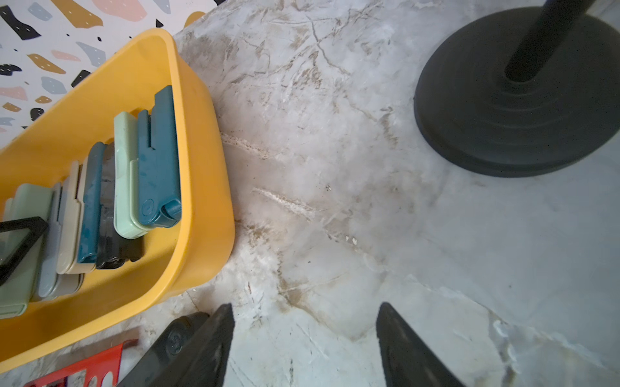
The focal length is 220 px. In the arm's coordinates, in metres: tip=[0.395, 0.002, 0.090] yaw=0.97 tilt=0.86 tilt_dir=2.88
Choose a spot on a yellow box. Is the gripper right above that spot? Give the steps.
Yellow box: at (186, 250)
Spot straight below the gripper: (342, 298)
Error right in the image ≈ -0.080 m
Error up in the image ≈ 0.028 m
Image right, in the arm's axes = (cos(yaw), sin(yaw)) = (cos(0.97), sin(0.97)) = (0.565, 0.825)
Image up, in the arm's axes = (-sin(yaw), cos(yaw)) = (-0.825, 0.565)
Move = error right × image right + error up × image up = -0.080 × (0.565, 0.825) + 0.028 × (-0.825, 0.565) = (-0.068, -0.050) m
New position = tip + move = (0.395, 0.002) + (-0.068, -0.050) = (0.327, -0.048) m
Distance to move = √((-0.068)² + (-0.050)²) = 0.084 m
Lined up (within 0.02 m)? 0.084 ≥ 0.02, so no
